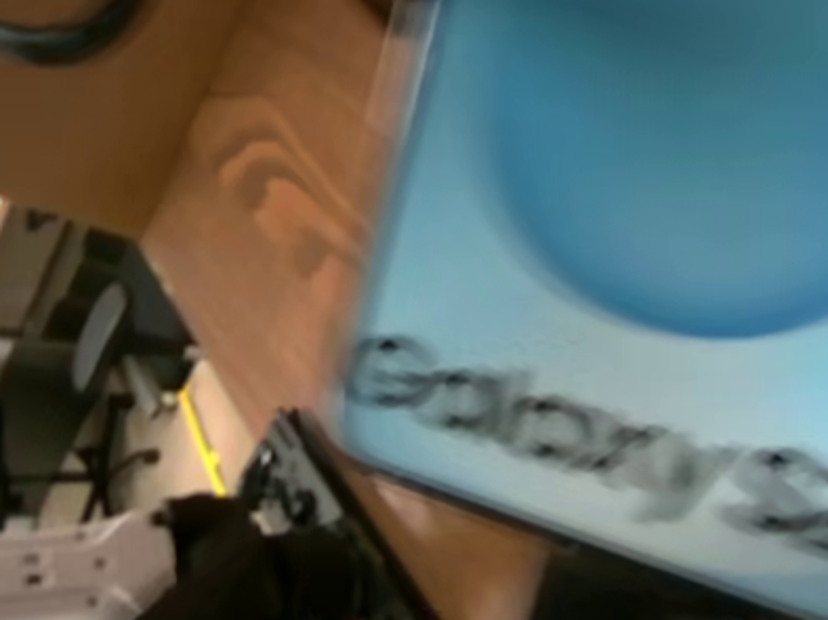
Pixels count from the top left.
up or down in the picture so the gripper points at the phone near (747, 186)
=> Up
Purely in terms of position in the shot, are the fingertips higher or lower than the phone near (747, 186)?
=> Lower
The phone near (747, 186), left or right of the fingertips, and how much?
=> Right: 0.033 meters
